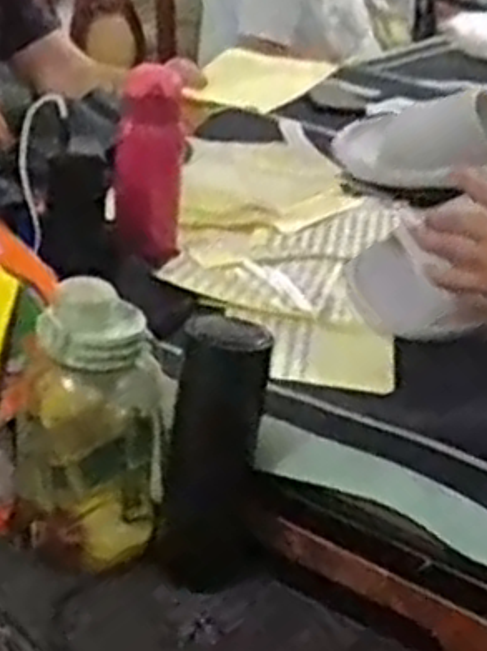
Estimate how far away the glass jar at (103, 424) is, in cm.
83.4
